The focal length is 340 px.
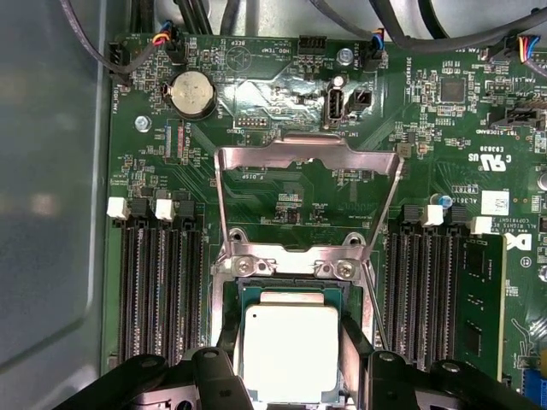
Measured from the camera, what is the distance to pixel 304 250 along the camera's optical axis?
0.159 meters

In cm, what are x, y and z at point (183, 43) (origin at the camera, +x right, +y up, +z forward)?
(-4.2, 8.0, 16.1)

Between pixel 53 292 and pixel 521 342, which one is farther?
pixel 521 342

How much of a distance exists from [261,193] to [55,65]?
0.097 metres

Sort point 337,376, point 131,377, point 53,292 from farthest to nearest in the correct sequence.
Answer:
point 337,376
point 53,292
point 131,377

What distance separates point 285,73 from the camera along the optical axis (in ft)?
0.536

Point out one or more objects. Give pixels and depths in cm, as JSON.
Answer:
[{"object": "cpu", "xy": [291, 358], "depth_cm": 15.1}, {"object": "raised load plate", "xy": [307, 152], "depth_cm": 15.8}]

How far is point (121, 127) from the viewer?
0.537ft

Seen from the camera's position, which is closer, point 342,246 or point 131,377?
point 131,377

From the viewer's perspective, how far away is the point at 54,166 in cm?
12.9

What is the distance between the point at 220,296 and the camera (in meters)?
0.162

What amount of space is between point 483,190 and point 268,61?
12.1 centimetres

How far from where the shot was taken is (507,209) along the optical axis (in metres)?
0.163

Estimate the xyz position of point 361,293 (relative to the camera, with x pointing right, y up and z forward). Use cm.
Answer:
(4.3, -3.9, 16.1)

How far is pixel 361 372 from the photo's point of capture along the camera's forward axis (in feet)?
0.362

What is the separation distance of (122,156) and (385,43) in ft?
0.457

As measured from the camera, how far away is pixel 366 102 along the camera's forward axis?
0.156m

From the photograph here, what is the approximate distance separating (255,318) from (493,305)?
98 mm
